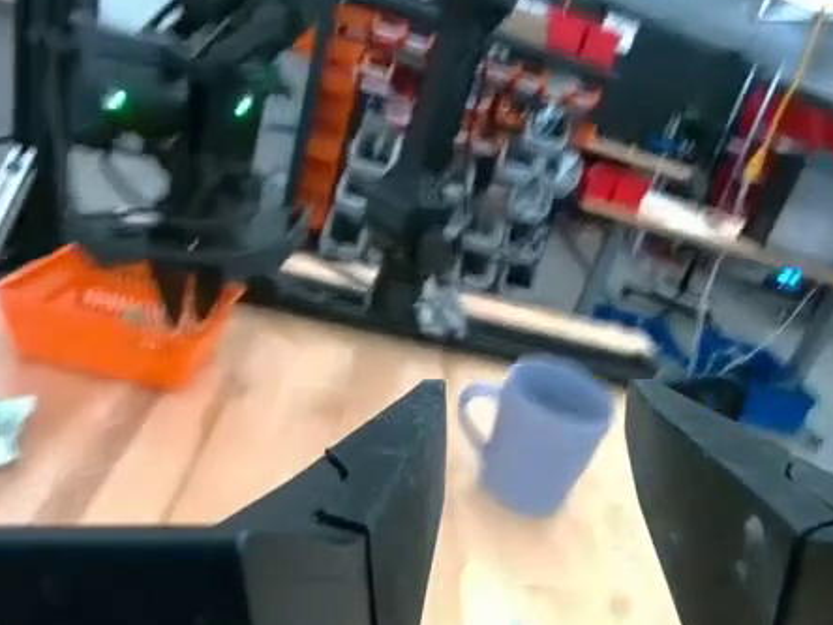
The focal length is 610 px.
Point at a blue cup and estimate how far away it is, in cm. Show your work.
Location: (537, 449)
Edge pixels: (485, 488), (568, 360)
Size in the image = sqrt((568 - 485)**2 + (488 - 360)**2) = 153 px
Actual size ~ 12.2 cm
Depth = focal length * actual size / size in the image = 610 * 12.2 / 153 = 48.6 cm
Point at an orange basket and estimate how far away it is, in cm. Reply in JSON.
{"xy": [87, 323], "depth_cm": 43.3}
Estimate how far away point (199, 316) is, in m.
0.496
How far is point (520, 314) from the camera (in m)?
0.819
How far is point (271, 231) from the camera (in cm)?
44.3
